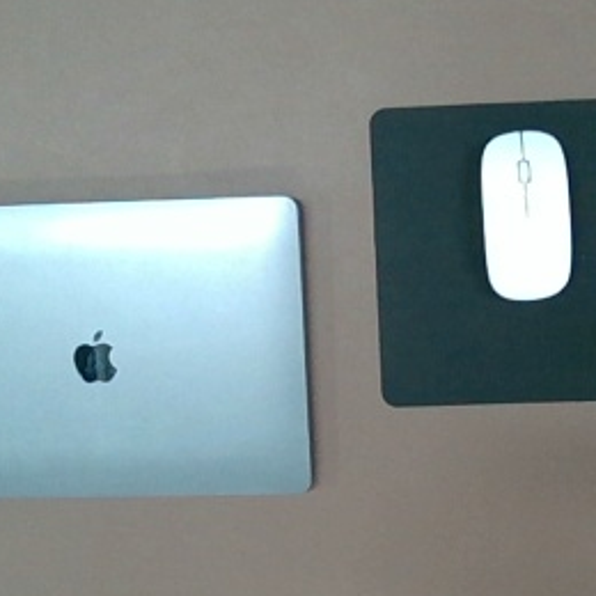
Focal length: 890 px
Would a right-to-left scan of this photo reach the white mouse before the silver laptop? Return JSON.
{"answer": "yes"}
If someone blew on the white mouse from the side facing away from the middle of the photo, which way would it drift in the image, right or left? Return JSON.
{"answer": "left"}
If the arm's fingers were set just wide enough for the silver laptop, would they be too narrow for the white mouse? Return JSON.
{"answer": "no"}
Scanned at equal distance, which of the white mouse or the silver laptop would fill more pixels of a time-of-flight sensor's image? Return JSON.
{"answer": "the silver laptop"}
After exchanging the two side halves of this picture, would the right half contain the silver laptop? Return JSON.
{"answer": "yes"}
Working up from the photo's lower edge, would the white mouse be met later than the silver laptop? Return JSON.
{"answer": "yes"}
